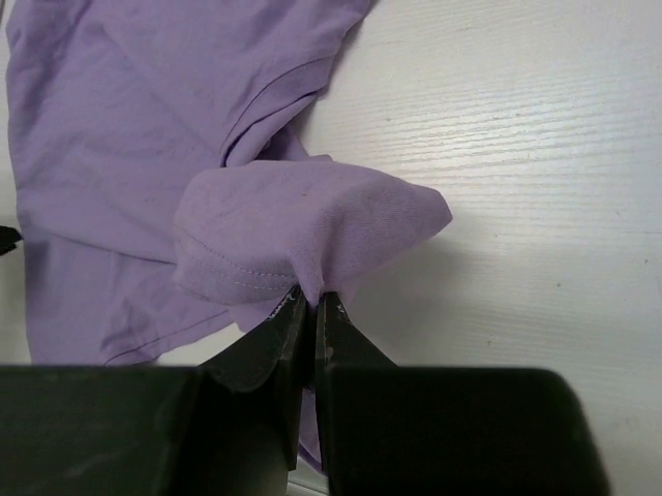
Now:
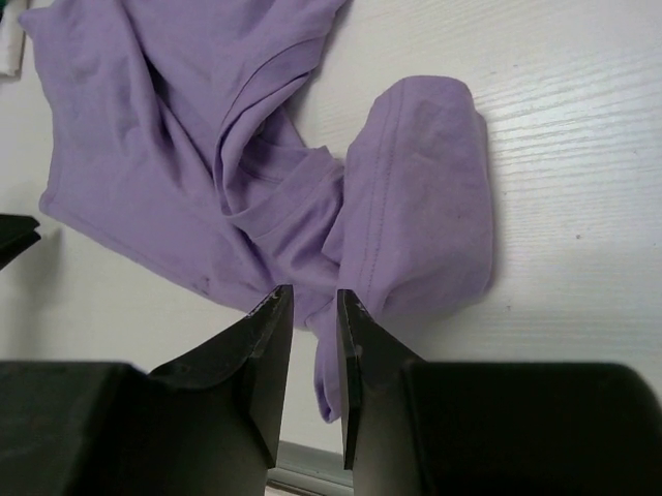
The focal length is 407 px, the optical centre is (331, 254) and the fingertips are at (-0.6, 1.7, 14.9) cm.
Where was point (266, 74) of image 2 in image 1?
[275, 91]
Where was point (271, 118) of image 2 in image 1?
[278, 133]
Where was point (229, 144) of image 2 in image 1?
[236, 155]
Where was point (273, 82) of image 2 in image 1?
[282, 98]
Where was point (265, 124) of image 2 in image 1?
[271, 139]
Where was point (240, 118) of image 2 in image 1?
[248, 131]
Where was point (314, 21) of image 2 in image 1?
[326, 40]
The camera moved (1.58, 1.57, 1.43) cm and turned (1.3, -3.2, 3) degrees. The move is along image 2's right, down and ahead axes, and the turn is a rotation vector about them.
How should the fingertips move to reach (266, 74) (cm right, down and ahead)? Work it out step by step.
Same point in image 1: (275, 91)
Lens distortion: small
Corrected for the turn = (275, 91) rotated by (-1.3, 3.2, -3) degrees = (290, 105)
Parallax in y = 105 - 74 = 31 px
Pixels from centre = 105 - 254 = -149 px
Depth = (focal length * move down - pixels from centre * move ahead) / parallax = (407 * 1.57 - (-149) * 1.43) / 31 = (638.99 - (-213.07)) / 31 = 852.06 / 31 = 27.5 cm
Right of the camera = (x - centre x) * depth / focal length = (266 - 331) * 27.5 / 407 = -4.4 cm
Down from the camera = (y - centre y) * depth / focal length = (74 - 254) * 27.5 / 407 = -12.2 cm
Offset = (right, down, depth) - fingertips = (-4.4, -12.2, 27.5) - (-0.6, 1.7, 14.9) = (-3.8, -13.9, 12.6) cm
Between the fingers? no
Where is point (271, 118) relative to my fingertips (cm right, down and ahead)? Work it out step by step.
Same point in image 1: (278, 133)
Lens distortion: small
Corrected for the turn = (278, 133) rotated by (-1.3, 3.2, -3) degrees = (295, 146)
Parallax in y = 146 - 118 = 28 px
Pixels from centre = 146 - 254 = -108 px
Depth = (focal length * move down - pixels from centre * move ahead) / parallax = (407 * 1.57 - (-108) * 1.43) / 28 = (638.99 - (-154.44)) / 28 = 793.43 / 28 = 28.3 cm
Right of the camera = (x - centre x) * depth / focal length = (271 - 331) * 28.3 / 407 = -4.2 cm
Down from the camera = (y - centre y) * depth / focal length = (118 - 254) * 28.3 / 407 = -9.5 cm
Offset = (right, down, depth) - fingertips = (-4.2, -9.5, 28.3) - (-0.6, 1.7, 14.9) = (-3.6, -11.2, 13.4) cm
Between the fingers? no
